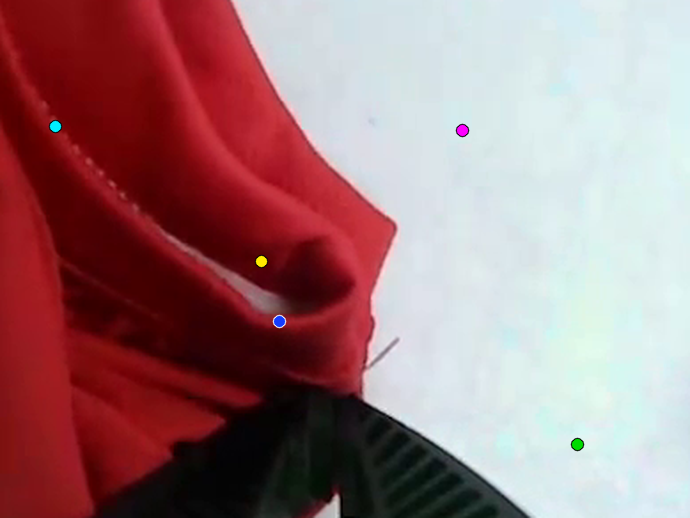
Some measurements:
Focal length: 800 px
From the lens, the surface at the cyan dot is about 11.7 cm away.
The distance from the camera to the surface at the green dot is 12.7 cm.
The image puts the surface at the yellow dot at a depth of 12.0 cm.
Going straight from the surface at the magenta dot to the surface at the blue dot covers 4.1 cm.
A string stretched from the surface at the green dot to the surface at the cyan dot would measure 9.3 cm.
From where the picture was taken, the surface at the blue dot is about 12.0 cm away.
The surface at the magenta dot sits 12.6 cm from the camera.
